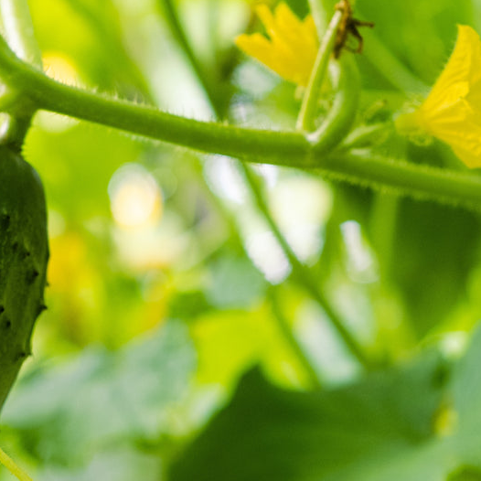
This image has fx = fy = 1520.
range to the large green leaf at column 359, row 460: 0.453 m.
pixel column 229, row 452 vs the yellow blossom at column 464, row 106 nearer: The yellow blossom at column 464, row 106.
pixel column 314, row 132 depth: 0.316 m.
